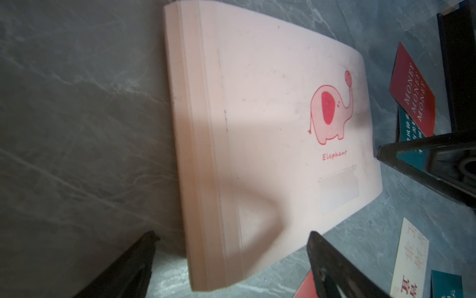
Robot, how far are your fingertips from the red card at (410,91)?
0.350 metres
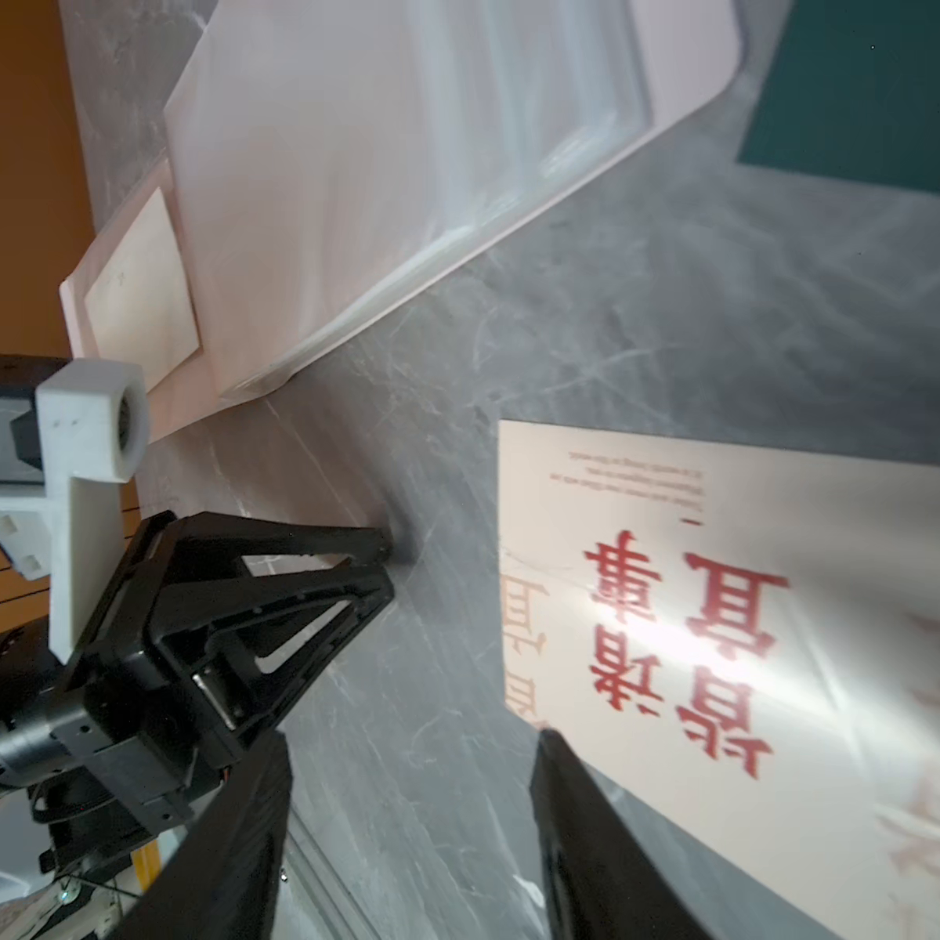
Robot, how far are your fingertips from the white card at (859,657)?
0.085 metres
